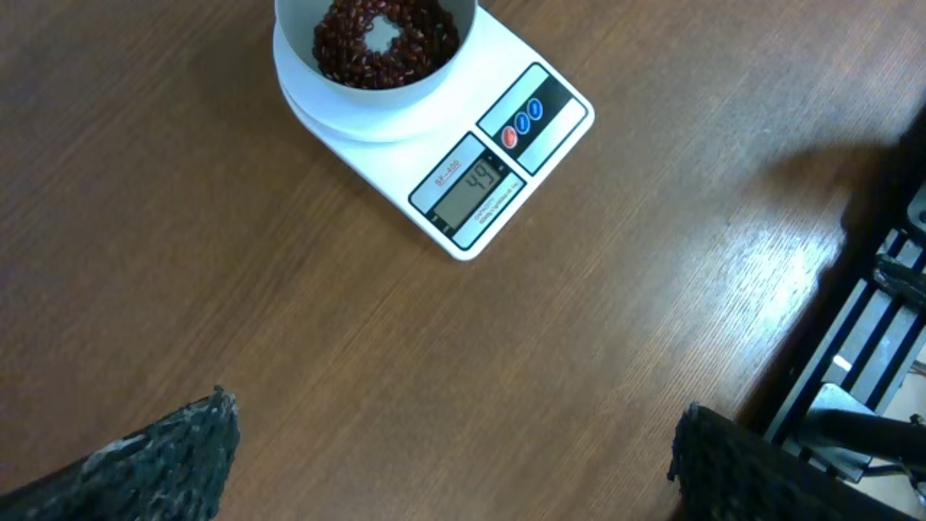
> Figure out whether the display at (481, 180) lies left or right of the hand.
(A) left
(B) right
(B) right
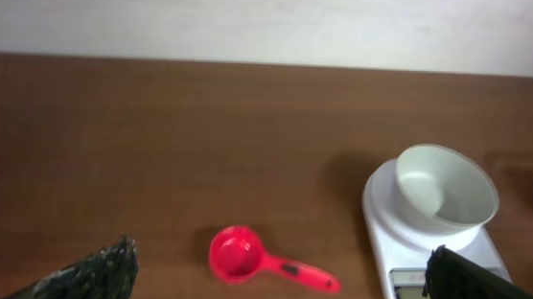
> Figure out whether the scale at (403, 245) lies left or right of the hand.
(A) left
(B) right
(B) right
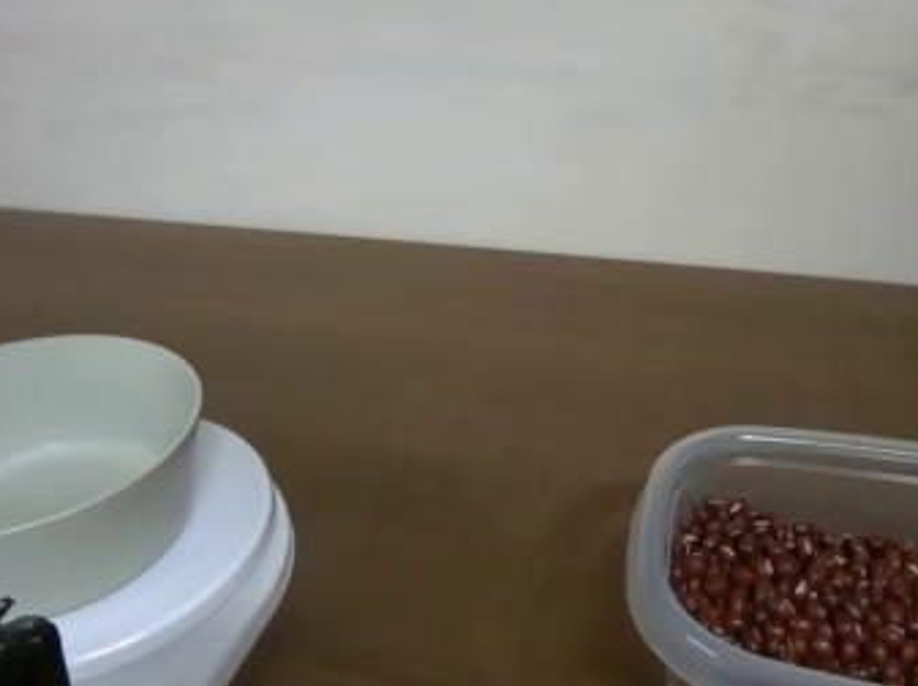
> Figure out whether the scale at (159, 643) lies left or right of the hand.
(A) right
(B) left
(B) left
